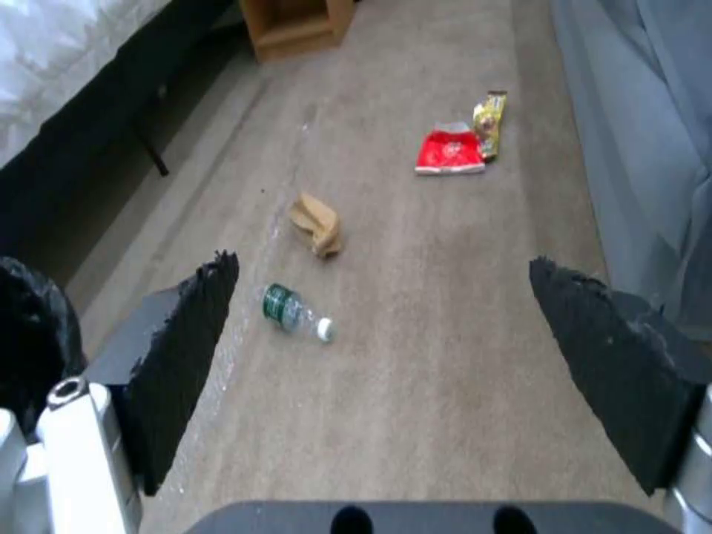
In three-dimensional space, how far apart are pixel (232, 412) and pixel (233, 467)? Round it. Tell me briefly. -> Straight-line distance, pixel (232, 412) to pixel (233, 467): 3 in.
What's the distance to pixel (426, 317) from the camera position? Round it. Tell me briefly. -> Pixel (426, 317) lies at roughly 27 in from the camera.
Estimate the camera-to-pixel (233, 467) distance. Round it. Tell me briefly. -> Pixel (233, 467) sits 24 in from the camera.
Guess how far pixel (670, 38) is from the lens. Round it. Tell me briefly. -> Pixel (670, 38) is at a depth of 16 in.
